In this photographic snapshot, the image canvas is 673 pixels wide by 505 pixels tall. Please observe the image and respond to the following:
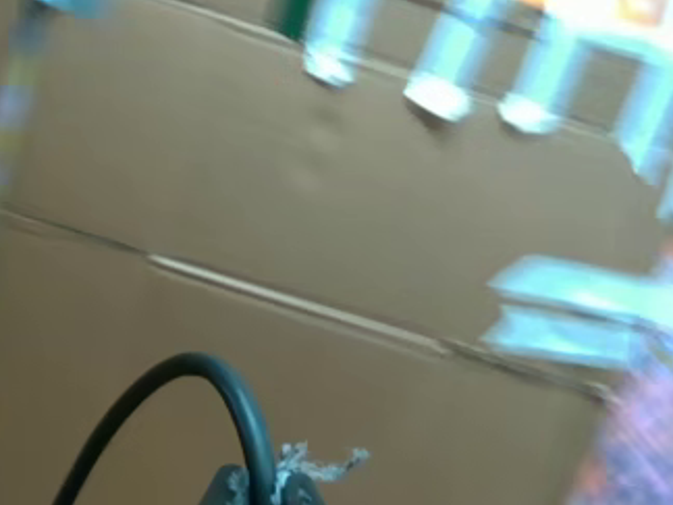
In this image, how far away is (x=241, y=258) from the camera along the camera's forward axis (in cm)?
82.5

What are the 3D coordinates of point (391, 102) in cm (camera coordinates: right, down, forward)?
(6.4, -17.9, 82.0)

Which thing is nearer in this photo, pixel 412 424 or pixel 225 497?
pixel 225 497

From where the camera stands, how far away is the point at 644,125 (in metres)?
0.842

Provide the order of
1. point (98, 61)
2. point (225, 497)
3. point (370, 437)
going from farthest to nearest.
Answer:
point (370, 437), point (98, 61), point (225, 497)

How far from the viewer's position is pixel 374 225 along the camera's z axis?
0.832 metres

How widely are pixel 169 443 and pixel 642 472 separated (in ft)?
1.987

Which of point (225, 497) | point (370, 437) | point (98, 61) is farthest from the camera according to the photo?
point (370, 437)

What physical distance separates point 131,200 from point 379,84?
0.330 meters

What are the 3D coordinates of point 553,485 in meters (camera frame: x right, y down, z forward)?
(0.273, 0.296, 0.878)

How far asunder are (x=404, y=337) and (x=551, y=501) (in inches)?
11.29

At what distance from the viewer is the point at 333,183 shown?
32.46 inches

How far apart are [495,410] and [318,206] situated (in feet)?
1.108

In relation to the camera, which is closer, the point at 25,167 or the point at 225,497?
the point at 225,497

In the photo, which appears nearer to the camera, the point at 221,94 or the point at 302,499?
the point at 302,499

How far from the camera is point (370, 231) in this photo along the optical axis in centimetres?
83.3

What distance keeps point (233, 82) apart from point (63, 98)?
208 mm

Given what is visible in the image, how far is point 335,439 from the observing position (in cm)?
85.4

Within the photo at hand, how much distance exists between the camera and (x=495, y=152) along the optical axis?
2.735ft

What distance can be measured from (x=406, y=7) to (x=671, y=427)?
2.032 ft

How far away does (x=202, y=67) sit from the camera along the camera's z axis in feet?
2.627

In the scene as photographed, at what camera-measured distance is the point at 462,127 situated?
0.828 metres

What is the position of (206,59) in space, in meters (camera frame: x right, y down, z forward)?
(-0.156, -0.231, 0.800)
